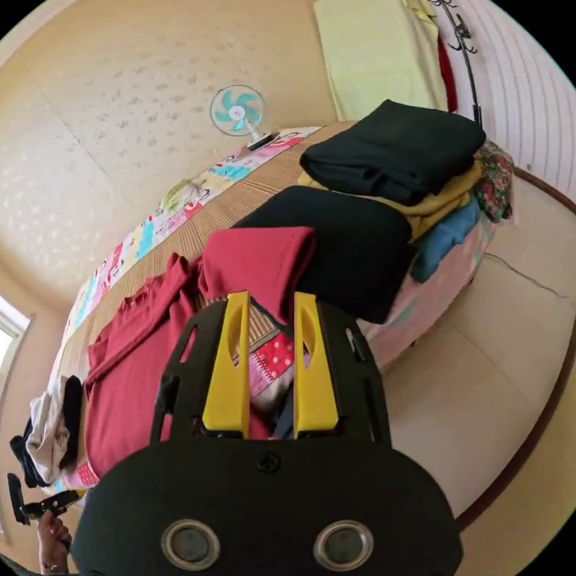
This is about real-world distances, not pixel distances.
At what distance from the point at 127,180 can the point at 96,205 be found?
33.2cm

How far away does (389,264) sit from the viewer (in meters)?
0.254

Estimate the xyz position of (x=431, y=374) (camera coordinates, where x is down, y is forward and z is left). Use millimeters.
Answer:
(355, 731, -622)

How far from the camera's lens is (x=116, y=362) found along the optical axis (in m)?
0.450

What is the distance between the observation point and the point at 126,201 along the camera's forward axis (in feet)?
4.185

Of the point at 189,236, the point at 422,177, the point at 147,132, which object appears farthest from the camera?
the point at 147,132

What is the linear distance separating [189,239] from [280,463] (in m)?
0.861

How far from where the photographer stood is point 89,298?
39.99 inches

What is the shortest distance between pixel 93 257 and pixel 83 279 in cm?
27.6

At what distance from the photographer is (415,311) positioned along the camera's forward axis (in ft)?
1.274

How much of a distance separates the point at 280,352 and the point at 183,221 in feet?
3.134

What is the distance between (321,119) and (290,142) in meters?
0.957

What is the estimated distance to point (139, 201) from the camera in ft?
4.376

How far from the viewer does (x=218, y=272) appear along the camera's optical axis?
1.318 feet

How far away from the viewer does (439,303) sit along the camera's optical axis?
1.537 ft

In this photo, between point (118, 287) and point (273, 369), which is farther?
point (118, 287)

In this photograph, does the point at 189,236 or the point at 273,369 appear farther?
the point at 189,236

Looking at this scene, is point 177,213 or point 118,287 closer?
point 118,287

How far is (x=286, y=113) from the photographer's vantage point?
144.0 cm

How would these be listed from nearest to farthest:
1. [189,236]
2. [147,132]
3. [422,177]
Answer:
[422,177]
[189,236]
[147,132]

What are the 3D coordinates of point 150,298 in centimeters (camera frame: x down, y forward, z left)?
(2.8, 58.2, 44.4)

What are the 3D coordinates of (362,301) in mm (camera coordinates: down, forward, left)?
(15, 250, -93)

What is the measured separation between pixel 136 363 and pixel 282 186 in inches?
28.33
